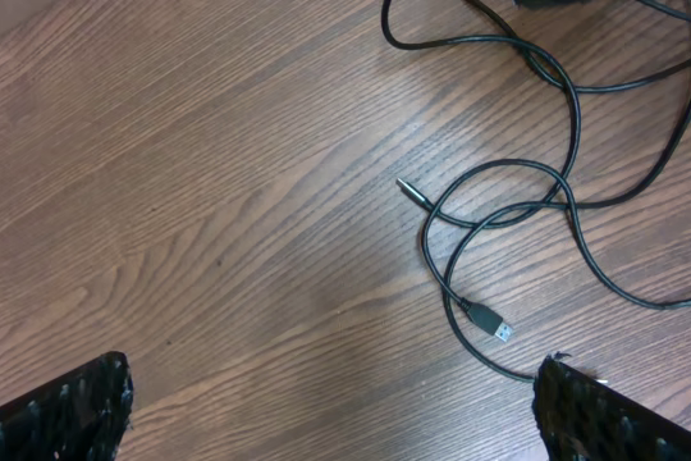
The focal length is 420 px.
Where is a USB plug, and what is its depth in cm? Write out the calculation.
Location: (484, 318)
Opposite edges: (461, 302), (510, 335)
Size in pixels = √((510 − 461)² + (335 − 302)²) = 59 px
Real size ≈ 4.4 cm
Distance = focal length × real size / size in pixels = 420 × 4.4 / 59 = 31.3 cm
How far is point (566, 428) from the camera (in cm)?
8.4
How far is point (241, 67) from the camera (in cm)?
36.4
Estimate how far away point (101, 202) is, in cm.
37.9
